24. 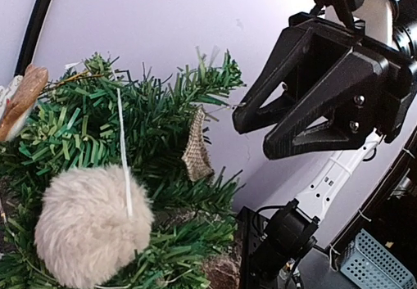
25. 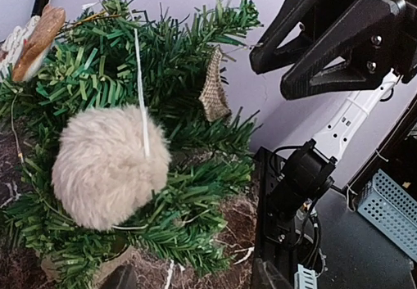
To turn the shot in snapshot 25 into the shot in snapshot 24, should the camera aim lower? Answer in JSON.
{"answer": "no"}
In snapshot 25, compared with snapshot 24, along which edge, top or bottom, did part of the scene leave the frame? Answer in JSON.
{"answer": "top"}
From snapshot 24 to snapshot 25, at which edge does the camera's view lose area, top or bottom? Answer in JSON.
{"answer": "top"}
